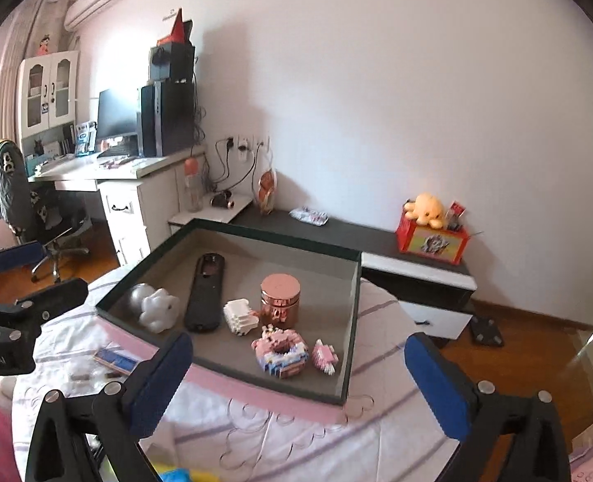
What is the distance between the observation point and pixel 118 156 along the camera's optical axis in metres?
1.117

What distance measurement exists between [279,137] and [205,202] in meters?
0.507

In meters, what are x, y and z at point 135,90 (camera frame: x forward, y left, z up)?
(1.066, 0.930, 0.903)

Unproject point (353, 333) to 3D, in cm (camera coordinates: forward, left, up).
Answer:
(23.3, -5.6, -9.0)

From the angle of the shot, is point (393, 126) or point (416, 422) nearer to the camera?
point (416, 422)

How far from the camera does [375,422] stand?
191 mm

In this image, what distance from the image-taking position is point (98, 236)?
5.485 feet

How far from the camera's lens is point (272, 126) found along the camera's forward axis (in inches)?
46.85

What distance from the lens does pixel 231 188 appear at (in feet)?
4.528

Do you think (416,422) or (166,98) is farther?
(166,98)

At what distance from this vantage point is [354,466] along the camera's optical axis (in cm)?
15.1

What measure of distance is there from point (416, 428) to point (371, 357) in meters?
0.101

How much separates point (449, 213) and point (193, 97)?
1.435 metres

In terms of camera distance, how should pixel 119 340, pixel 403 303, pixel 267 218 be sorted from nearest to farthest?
pixel 119 340, pixel 403 303, pixel 267 218

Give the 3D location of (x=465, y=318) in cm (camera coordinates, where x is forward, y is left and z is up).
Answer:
(97.2, -80.9, -35.2)

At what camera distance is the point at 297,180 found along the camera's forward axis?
129.6 centimetres

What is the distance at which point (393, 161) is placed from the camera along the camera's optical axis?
1132 mm

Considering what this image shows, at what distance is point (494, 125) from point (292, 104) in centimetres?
103.3

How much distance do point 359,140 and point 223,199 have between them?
2.386ft

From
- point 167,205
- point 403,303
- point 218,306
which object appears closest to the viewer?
point 218,306

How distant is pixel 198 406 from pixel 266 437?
73 millimetres

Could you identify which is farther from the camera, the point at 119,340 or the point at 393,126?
the point at 393,126

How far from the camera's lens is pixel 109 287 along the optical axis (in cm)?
31.2
